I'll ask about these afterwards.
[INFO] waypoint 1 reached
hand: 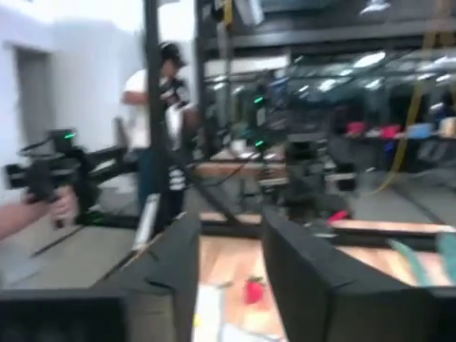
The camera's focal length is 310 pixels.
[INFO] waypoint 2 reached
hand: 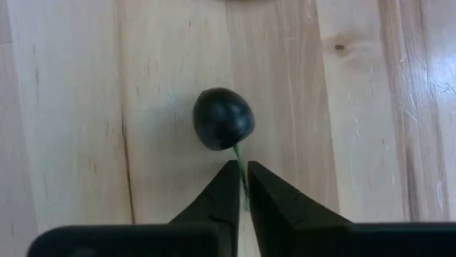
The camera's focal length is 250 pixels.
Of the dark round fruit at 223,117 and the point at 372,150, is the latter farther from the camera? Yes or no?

yes

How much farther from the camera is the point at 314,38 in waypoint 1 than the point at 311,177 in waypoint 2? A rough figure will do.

12 ft

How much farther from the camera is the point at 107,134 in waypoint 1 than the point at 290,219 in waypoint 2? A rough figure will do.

11 ft

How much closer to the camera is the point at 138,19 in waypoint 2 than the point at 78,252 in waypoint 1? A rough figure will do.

2 ft

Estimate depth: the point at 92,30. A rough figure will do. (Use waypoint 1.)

11 ft

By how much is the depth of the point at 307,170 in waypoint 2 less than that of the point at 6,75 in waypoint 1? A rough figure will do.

9 ft

